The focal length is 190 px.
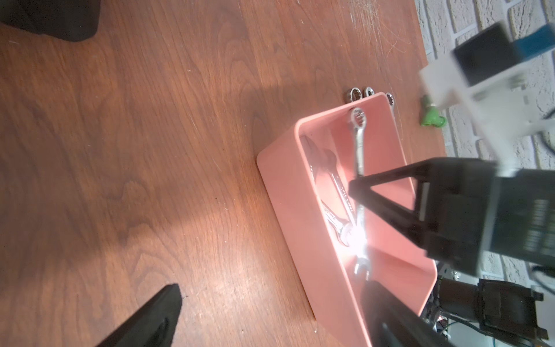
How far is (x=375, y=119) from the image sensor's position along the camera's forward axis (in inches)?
9.40

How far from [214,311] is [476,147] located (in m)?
0.749

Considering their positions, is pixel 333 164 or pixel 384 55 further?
pixel 384 55

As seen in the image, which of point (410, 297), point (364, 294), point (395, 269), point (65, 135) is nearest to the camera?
point (364, 294)

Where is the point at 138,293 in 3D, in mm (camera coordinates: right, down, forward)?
(-106, 85, 150)

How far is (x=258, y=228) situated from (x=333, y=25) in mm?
330

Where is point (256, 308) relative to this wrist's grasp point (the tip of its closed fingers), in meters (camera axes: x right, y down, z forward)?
(-0.019, 0.078, 0.106)

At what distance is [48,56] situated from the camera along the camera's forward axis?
0.136 metres

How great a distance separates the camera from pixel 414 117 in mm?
463

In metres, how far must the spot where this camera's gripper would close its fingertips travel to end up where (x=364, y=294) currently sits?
0.043

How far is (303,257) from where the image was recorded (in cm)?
20.5

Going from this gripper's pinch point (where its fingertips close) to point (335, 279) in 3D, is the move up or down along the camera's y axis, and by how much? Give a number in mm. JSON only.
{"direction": "down", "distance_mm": 35}

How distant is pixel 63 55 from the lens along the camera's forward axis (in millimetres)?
140

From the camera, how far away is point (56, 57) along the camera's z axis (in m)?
0.138

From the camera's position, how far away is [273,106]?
0.239m

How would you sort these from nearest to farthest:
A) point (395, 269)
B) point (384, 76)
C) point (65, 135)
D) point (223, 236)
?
point (65, 135), point (223, 236), point (395, 269), point (384, 76)

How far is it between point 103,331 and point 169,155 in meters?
0.128

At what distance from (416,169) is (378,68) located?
0.307 meters

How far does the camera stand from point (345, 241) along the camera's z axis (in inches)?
10.96

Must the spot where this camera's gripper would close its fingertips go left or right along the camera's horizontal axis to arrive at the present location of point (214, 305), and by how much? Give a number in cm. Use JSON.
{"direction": "left", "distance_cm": 5.6}

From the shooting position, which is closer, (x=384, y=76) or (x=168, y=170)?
(x=168, y=170)

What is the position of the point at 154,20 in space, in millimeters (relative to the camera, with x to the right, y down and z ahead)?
(-109, -132, 176)

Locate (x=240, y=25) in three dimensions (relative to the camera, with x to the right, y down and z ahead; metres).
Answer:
(-0.040, -0.163, 0.225)

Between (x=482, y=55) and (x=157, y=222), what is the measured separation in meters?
0.271

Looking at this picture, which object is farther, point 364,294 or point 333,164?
point 333,164

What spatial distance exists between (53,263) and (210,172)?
0.388ft

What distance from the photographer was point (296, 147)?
153 mm
